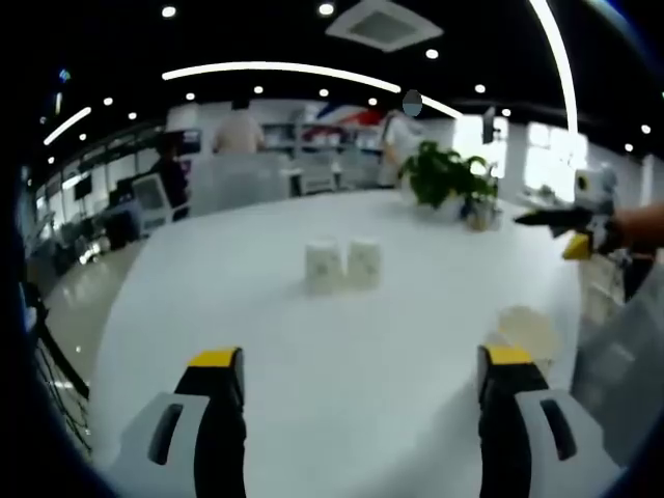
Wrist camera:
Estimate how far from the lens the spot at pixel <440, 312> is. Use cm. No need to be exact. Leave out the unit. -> 32
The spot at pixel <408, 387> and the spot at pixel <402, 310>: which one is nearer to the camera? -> spot at pixel <408, 387>
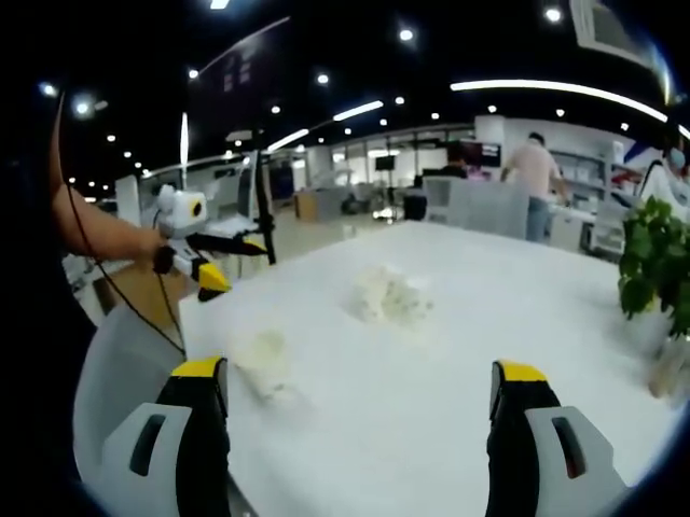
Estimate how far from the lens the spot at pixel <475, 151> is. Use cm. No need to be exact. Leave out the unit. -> 239
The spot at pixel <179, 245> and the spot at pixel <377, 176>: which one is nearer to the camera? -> spot at pixel <179, 245>
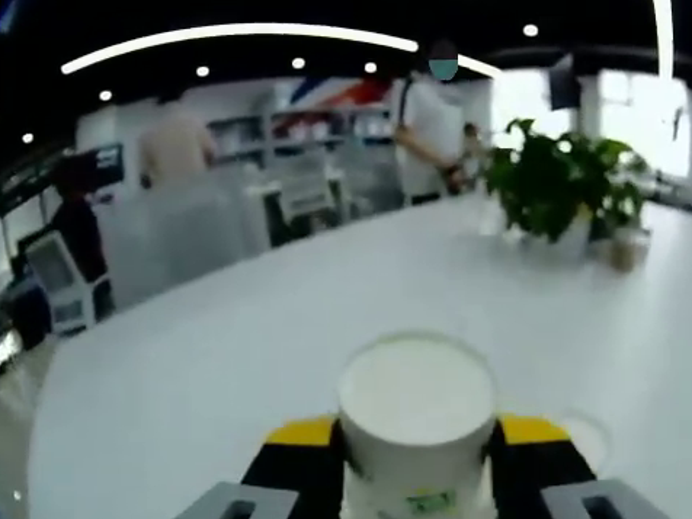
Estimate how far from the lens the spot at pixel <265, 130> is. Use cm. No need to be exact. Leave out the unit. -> 461
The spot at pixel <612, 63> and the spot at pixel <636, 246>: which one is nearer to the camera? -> spot at pixel <636, 246>
